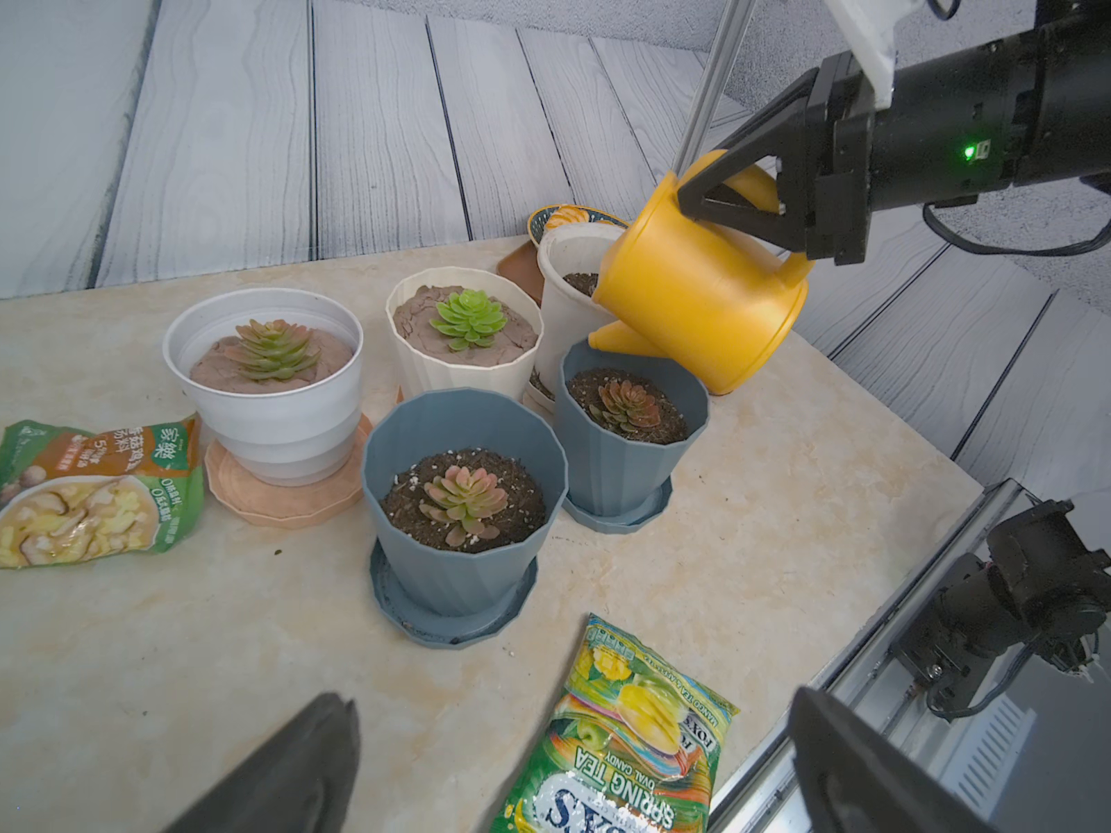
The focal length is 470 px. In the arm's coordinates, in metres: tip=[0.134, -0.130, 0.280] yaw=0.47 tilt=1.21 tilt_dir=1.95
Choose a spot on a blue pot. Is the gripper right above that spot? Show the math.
Blue pot: at (626, 468)
Where the gripper would land: (459, 830)
Offset right in the image ≈ 0.100 m
Offset up in the image ≈ 0.216 m
Image right, in the arm's axes = (cos(yaw), sin(yaw)) = (cos(0.47), sin(0.47)) = (0.892, 0.453)
Image up, in the arm's axes = (-sin(yaw), cos(yaw)) = (-0.453, 0.892)
Move = offset right × image right + offset up × image up = 0.100 × (0.892, 0.453) + 0.216 × (-0.453, 0.892) = (-0.009, 0.238) m
Target = tip + move = (0.134, -0.130) + (-0.009, 0.238) = (0.125, 0.108) m
Length of the move = √((-0.009)² + 0.238²) = 0.238 m
Lined up (within 0.02 m)? 0.238 ≥ 0.02, so no
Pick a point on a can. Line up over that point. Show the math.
Can: at (700, 304)
Where the gripper would land: (459, 830)
Offset right in the image ≈ 0.101 m
Offset up in the image ≈ 0.232 m
Image right, in the arm's axes = (cos(yaw), sin(yaw)) = (cos(0.47), sin(0.47)) = (0.892, 0.453)
Image up, in the arm's axes = (-sin(yaw), cos(yaw)) = (-0.453, 0.892)
Move = offset right × image right + offset up × image up = 0.101 × (0.892, 0.453) + 0.232 × (-0.453, 0.892) = (-0.015, 0.253) m
Target = tip + move = (0.134, -0.130) + (-0.015, 0.253) = (0.119, 0.123) m
Length of the move = √((-0.015)² + 0.253²) = 0.253 m
Lined up before moving (within 0.02 m)? 0.253 ≥ 0.02, so no
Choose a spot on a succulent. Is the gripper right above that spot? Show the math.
Succulent: at (626, 404)
Where the gripper would land: (459, 830)
Offset right in the image ≈ 0.102 m
Offset up in the image ≈ 0.276 m
Image right, in the arm's axes = (cos(yaw), sin(yaw)) = (cos(0.47), sin(0.47)) = (0.892, 0.453)
Image up, in the arm's axes = (-sin(yaw), cos(yaw)) = (-0.453, 0.892)
Move = offset right × image right + offset up × image up = 0.102 × (0.892, 0.453) + 0.276 × (-0.453, 0.892) = (-0.034, 0.292) m
Target = tip + move = (0.134, -0.130) + (-0.034, 0.292) = (0.100, 0.162) m
Length of the move = √((-0.034)² + 0.292²) = 0.294 m
Lined up (within 0.02 m)? 0.294 ≥ 0.02, so no
